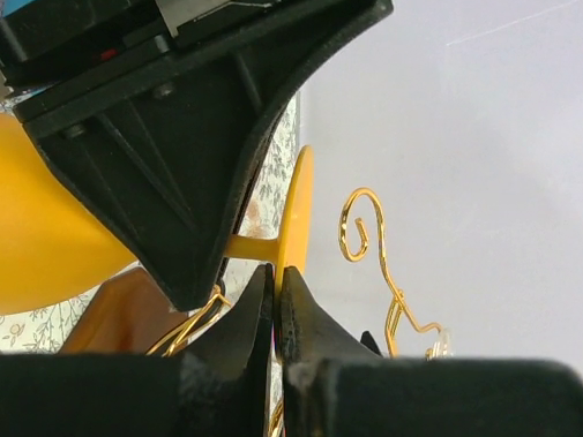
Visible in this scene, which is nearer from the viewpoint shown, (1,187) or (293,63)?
(293,63)

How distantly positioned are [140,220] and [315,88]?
0.67m

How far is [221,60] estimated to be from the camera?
0.11m

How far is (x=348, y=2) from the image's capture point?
0.10 m

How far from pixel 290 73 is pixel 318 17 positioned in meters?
0.01

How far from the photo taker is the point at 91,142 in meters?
0.13

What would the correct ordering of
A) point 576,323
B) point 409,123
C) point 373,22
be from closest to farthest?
point 373,22
point 576,323
point 409,123

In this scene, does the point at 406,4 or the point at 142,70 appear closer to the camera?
the point at 142,70

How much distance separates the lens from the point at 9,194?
13.7cm

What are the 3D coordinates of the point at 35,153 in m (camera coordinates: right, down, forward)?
(-0.083, -0.021, 0.144)

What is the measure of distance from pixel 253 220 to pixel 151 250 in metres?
0.50

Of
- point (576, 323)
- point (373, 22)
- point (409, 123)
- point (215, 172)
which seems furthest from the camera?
point (409, 123)

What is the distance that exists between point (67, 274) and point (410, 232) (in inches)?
22.85

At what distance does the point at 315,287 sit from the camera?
754 millimetres

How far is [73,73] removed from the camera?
0.12 meters

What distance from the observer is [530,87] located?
599 millimetres

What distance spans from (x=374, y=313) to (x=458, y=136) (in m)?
0.29

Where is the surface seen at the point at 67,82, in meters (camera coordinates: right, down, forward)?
(-0.056, -0.034, 0.110)

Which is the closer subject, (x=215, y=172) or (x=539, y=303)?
(x=215, y=172)

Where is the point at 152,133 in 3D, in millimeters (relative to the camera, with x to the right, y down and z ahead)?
(-39, -24, 126)

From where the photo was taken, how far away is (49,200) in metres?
0.14

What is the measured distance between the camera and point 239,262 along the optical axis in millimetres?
616

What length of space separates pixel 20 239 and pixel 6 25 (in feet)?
0.22
